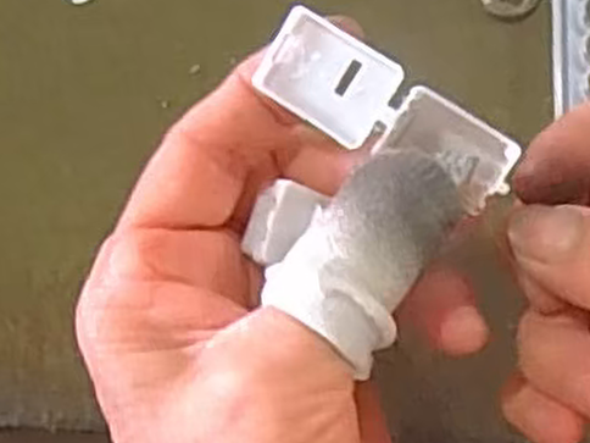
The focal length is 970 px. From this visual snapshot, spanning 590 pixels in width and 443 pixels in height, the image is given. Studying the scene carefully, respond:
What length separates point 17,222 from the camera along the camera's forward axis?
30.9 centimetres

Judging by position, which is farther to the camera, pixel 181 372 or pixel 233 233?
pixel 233 233

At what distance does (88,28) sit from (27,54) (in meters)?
0.021

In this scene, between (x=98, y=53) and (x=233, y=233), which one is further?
(x=98, y=53)

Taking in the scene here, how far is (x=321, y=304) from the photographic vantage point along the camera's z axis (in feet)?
0.612

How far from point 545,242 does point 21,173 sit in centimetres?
17.4

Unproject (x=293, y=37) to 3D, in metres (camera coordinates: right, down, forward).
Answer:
(0.000, -0.039, 0.208)

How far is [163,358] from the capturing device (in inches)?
7.78

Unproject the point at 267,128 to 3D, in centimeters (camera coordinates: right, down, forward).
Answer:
(-0.6, -2.0, 21.6)

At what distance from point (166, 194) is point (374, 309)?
0.171 feet

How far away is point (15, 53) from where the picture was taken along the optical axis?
31.7 centimetres

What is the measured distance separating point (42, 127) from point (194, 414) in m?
0.156

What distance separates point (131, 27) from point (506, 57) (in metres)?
0.120

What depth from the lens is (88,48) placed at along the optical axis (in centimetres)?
31.7

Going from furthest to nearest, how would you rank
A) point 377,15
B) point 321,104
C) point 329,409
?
1. point 377,15
2. point 321,104
3. point 329,409

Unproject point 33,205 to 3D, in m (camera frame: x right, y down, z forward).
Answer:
(-0.084, -0.005, 0.311)

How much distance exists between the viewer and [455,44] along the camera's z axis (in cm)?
30.8

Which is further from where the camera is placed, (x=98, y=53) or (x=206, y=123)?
(x=98, y=53)

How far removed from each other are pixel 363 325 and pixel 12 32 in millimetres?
185

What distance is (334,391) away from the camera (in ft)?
0.612

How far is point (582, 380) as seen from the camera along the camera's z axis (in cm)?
21.3

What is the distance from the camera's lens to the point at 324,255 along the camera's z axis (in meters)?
0.193

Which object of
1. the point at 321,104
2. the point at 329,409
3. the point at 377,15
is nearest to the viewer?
the point at 329,409
